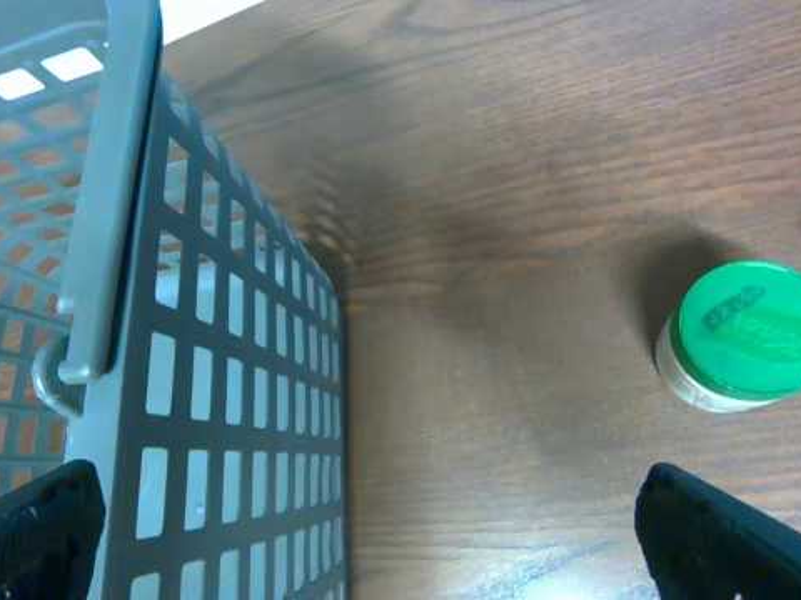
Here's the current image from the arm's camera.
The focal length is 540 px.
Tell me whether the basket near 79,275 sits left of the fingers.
yes

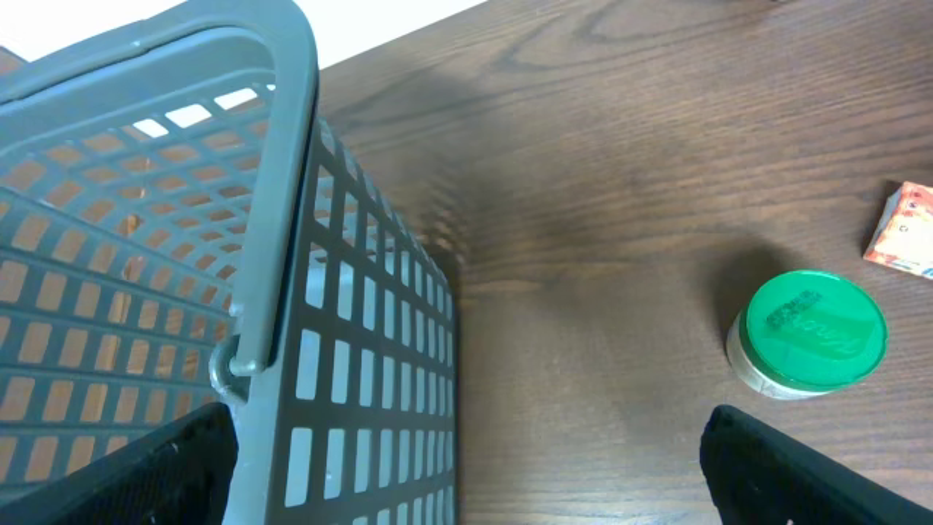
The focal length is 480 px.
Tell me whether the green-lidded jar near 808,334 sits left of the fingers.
no

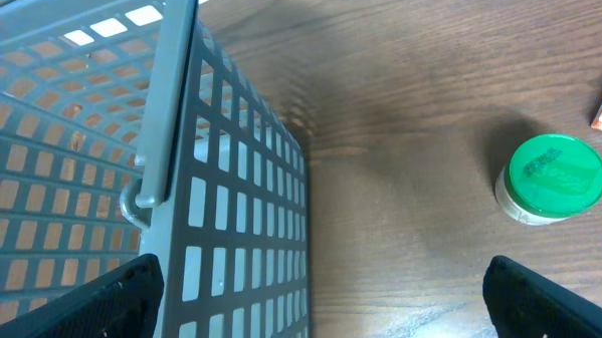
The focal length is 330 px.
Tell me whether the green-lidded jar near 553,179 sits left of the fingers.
no

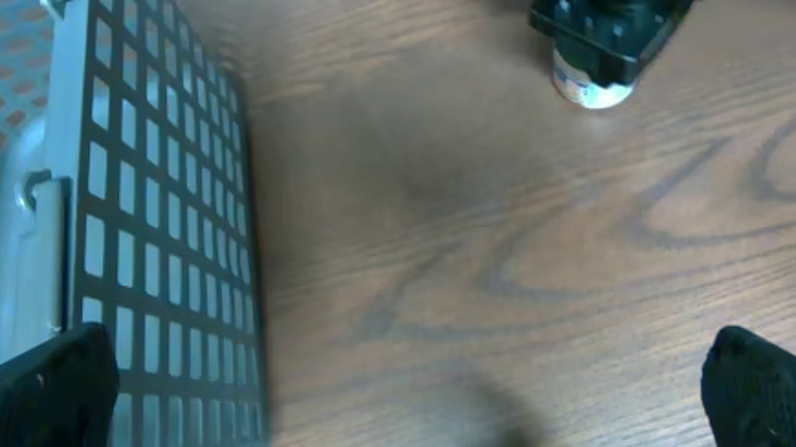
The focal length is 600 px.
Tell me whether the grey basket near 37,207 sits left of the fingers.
yes

